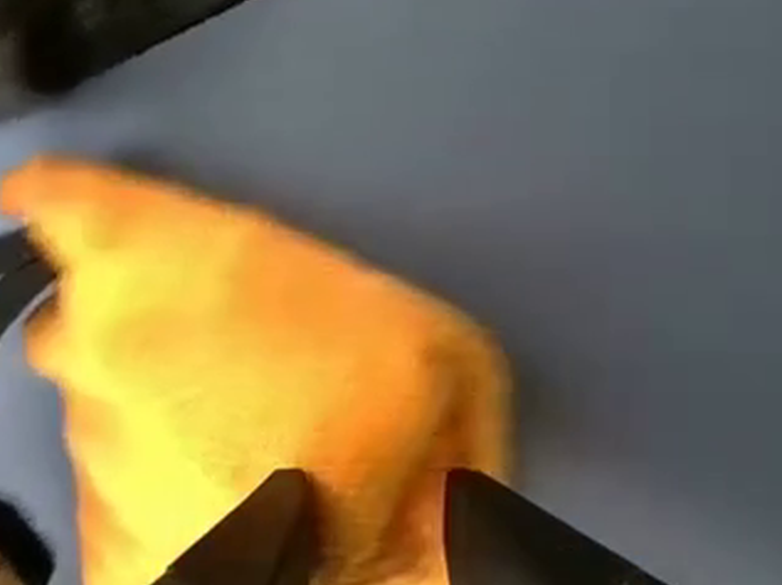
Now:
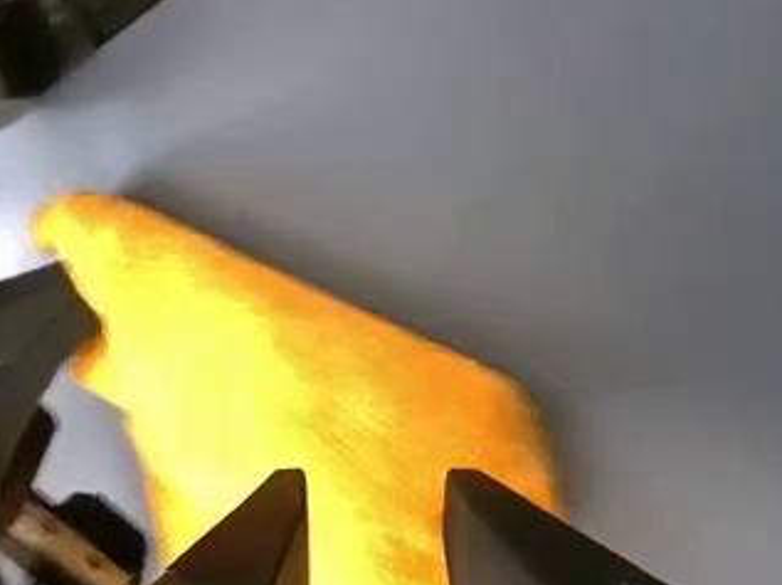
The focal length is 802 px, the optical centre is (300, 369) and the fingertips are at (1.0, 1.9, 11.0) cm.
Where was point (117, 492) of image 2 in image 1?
[36, 490]
